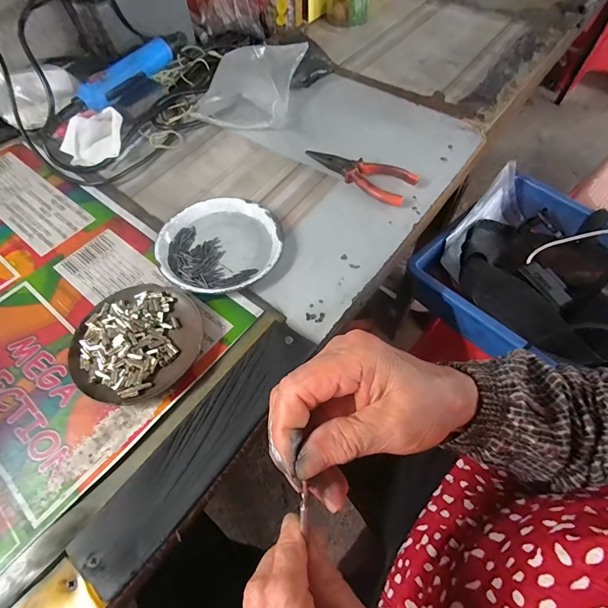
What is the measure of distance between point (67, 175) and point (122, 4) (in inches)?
11.01

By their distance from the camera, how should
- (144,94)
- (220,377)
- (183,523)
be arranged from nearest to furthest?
(183,523) < (220,377) < (144,94)

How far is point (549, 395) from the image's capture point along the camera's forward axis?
0.851ft

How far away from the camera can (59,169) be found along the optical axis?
18.13 inches

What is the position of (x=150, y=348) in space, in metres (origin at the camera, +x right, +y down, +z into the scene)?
(-0.137, 0.039, 0.312)

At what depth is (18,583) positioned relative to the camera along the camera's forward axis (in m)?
0.234

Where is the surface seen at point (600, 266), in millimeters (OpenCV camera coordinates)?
(447, -56, 530)

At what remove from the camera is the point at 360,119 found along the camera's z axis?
1.708 ft

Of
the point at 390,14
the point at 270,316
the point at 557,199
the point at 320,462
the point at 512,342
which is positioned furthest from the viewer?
the point at 390,14

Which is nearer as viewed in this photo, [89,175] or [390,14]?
[89,175]

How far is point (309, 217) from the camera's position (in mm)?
421

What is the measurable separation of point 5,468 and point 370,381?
30.1 cm

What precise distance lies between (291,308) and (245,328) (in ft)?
0.166

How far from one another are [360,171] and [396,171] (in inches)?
1.75

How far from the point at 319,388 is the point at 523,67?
2.415 ft

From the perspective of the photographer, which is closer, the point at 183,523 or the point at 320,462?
the point at 320,462

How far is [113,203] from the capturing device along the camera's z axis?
432 millimetres

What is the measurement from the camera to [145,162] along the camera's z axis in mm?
474

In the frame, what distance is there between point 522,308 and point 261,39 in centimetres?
64.3

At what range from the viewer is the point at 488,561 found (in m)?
0.246

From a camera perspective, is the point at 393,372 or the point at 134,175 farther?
the point at 134,175

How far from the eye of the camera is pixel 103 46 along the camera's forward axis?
54.8 cm

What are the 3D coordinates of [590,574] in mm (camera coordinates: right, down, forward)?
(153, 144, 187)
